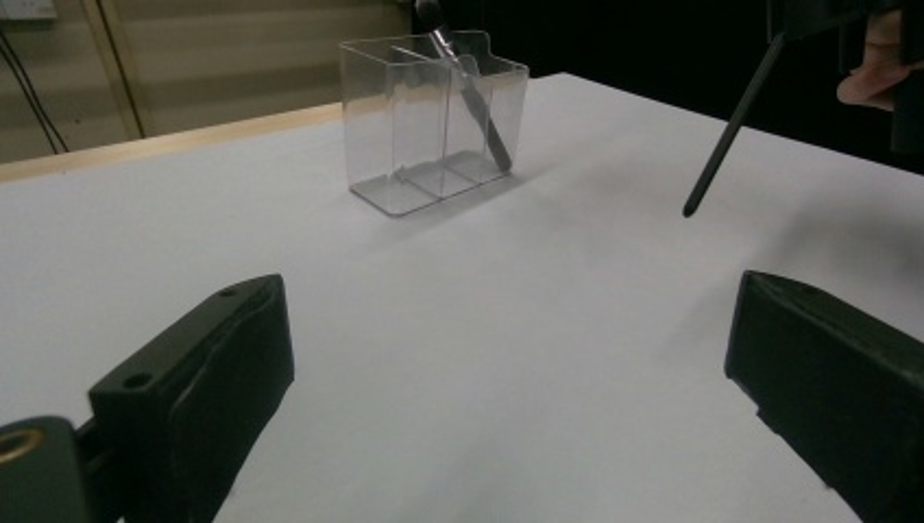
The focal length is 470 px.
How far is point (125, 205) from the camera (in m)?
0.302
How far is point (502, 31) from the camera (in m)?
1.296
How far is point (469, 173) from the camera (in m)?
0.349
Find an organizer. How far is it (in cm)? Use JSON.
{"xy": [432, 105], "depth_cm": 29.2}
